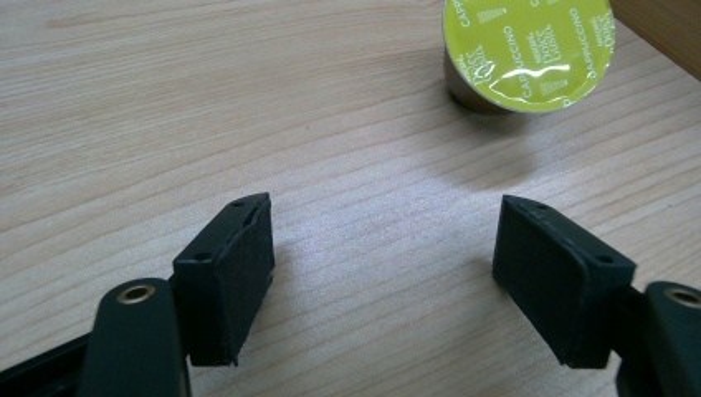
Query: How far is the green capsule at 529,52 from me, looking through this camera? Give it in inches.
Result: 4.3 inches
Query: I'm trying to figure out how much farther back the point at 260,313 is than the point at 228,344. Any idea? Give it in inches.
Result: 1.4 inches
Query: Need to know how much deeper the point at 384,290 is than the point at 592,326. Give it in inches.
Result: 1.7 inches
Query: The point at 524,126 is how far from the camera? Give it in inches.
Result: 5.3 inches
Query: Please tell me whether the point at 113,71 or the point at 225,280 is farther from the camera.
Result: The point at 113,71
